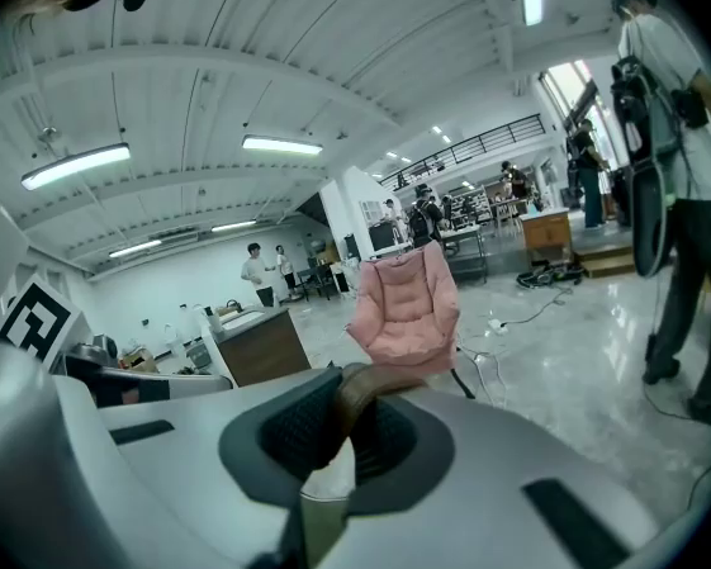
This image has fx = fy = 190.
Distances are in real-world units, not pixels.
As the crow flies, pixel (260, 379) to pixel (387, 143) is 3720 millimeters.
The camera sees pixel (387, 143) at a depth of 2862 millimeters.
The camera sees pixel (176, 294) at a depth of 3800 millimeters.
